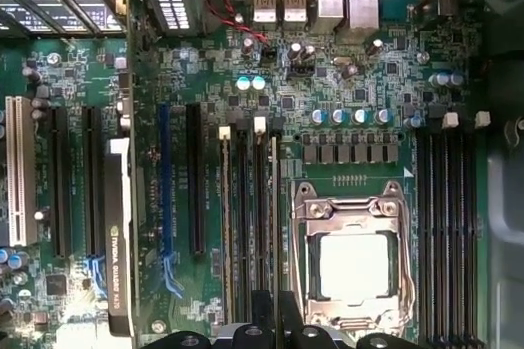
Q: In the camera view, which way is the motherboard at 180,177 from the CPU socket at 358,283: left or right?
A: left
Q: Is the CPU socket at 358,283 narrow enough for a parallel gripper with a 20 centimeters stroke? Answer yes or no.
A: Yes
